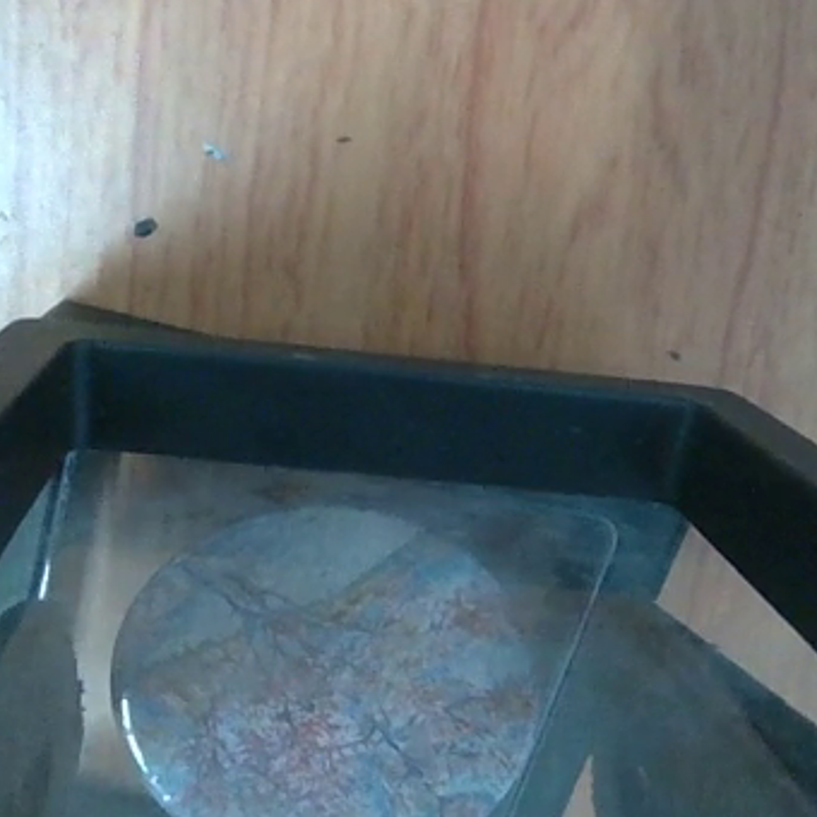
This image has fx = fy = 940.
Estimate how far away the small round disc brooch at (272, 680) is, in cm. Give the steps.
Physical span ≈ 4.5 cm
Edge pixels: (114, 670), (541, 699)
Span in the image = √((541 - 114)² + (699 - 670)²) = 428 px
Distance from the camera = focal length · physical span / span in the image = 940 · 4.5 / 428 = 9.9 cm
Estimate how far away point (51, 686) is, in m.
0.088
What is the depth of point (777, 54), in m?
0.093
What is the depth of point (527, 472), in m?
0.088
